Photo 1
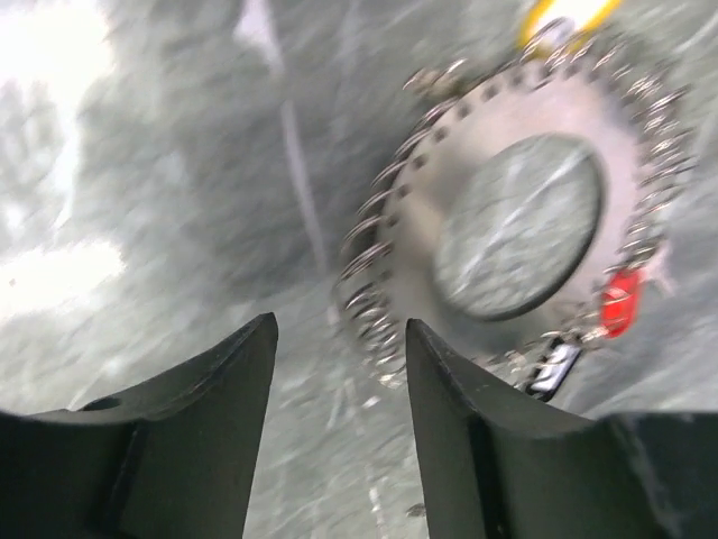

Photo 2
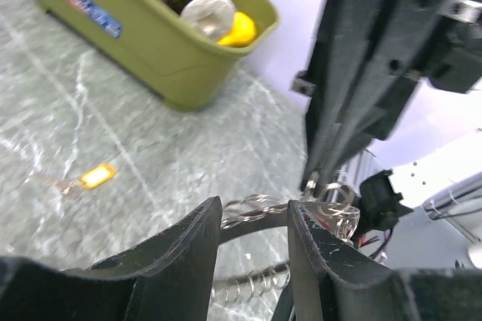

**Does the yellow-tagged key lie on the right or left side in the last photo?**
left

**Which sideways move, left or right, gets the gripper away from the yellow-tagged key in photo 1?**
left

